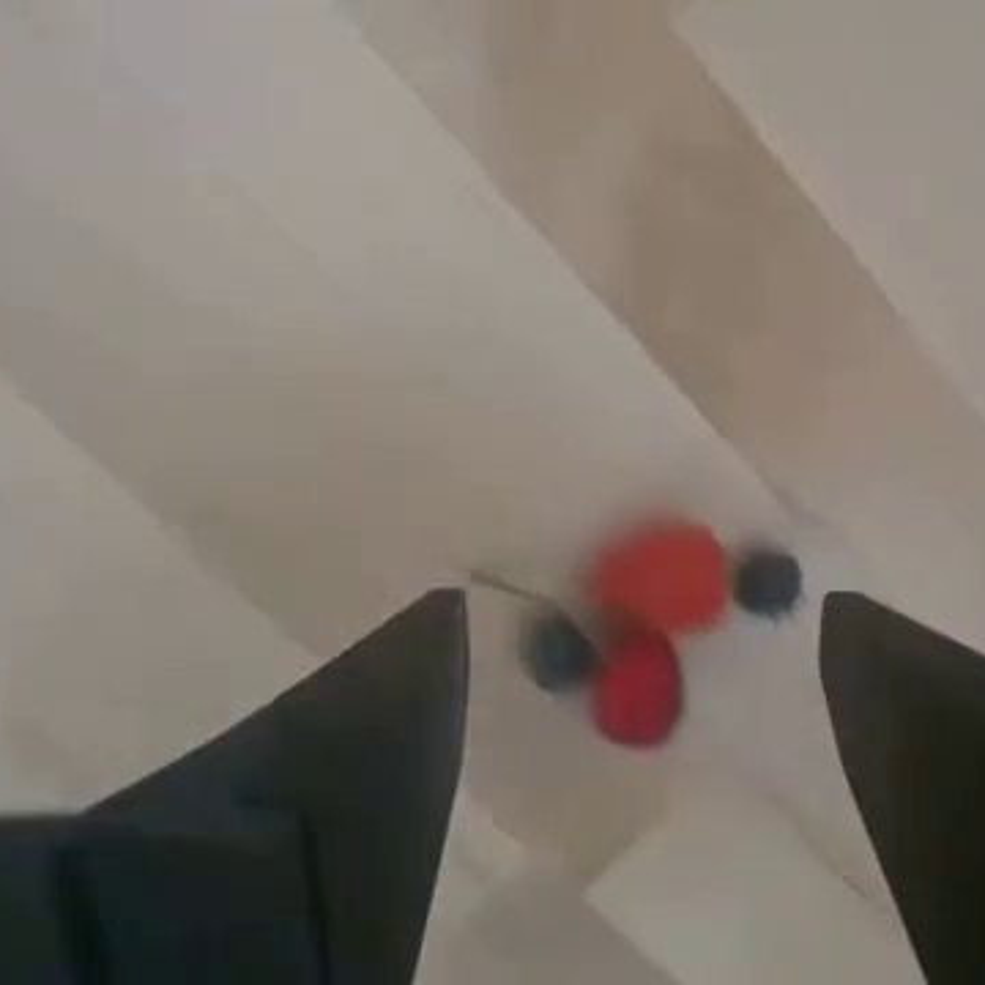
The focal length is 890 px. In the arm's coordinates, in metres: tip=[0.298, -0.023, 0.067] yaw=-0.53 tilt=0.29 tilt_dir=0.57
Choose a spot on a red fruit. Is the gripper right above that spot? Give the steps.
Red fruit: pixel (638, 688)
Spot straight below the gripper: (580, 544)
Gap right in the picture ≈ 0.010 m
Gap up in the picture ≈ -0.028 m
Picture right, in the arm's axes = (cos(yaw), sin(yaw)) = (cos(-0.53), sin(-0.53)) = (0.863, -0.506)
Picture up, in the arm's axes = (-sin(yaw), cos(yaw)) = (0.506, 0.863)
Move = gap right × picture right + gap up × picture up = 0.010 × (0.863, -0.506) + (-0.028) × (0.506, 0.863) = (-0.006, -0.029) m
Target = tip + move = (0.298, -0.023) + (-0.006, -0.029) = (0.292, -0.052) m
Length of the move = √((-0.006)² + (-0.029)²) = 0.030 m
Lined up (within 0.02 m)? 0.030 ≥ 0.02, so no
